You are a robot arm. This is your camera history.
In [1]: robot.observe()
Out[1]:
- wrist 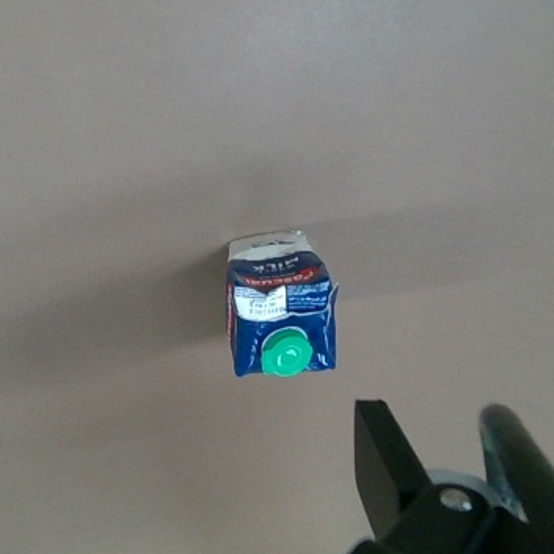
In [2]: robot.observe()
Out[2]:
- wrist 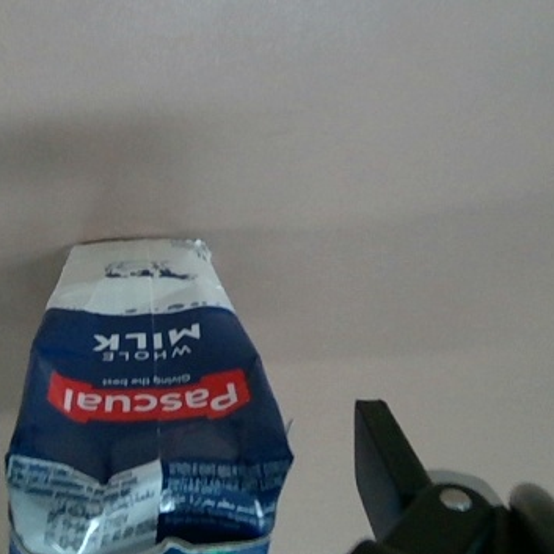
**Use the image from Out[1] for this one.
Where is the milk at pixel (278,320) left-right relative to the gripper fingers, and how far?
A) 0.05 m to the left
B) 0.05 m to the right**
B) 0.05 m to the right

